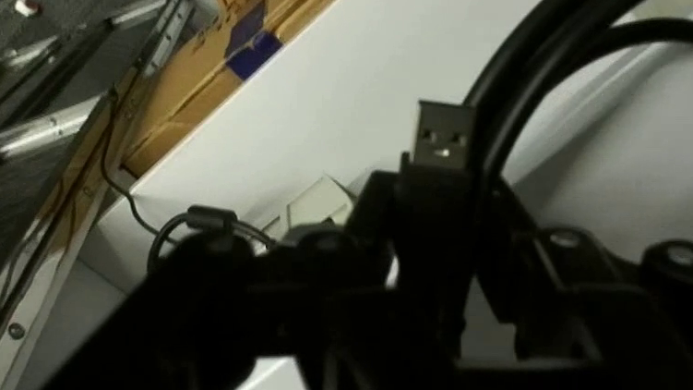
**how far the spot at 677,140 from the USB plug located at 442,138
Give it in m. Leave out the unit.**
0.072

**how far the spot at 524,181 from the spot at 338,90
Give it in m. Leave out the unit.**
0.311

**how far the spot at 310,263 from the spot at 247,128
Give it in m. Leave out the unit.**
0.389

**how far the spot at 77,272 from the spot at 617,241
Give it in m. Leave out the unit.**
0.432

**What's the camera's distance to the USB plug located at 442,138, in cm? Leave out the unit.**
15.8

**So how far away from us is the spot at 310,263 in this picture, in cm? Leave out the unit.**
11.8

